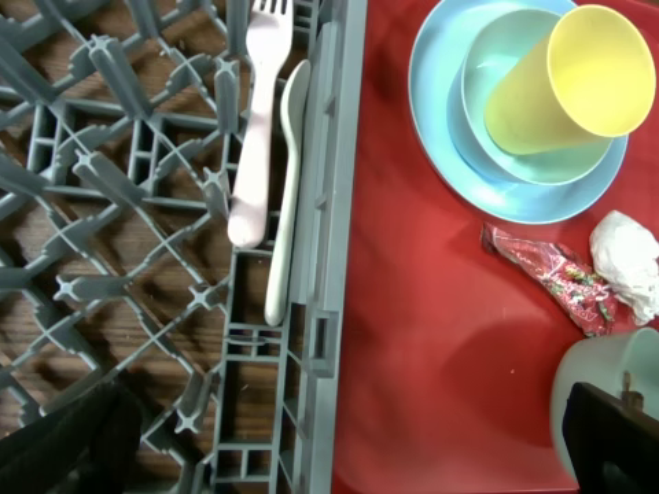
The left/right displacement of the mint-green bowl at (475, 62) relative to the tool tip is 8cm to the right.
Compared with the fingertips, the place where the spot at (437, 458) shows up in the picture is lower.
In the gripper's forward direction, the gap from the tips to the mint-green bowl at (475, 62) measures 26cm.
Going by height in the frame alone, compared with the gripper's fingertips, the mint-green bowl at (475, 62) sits higher.
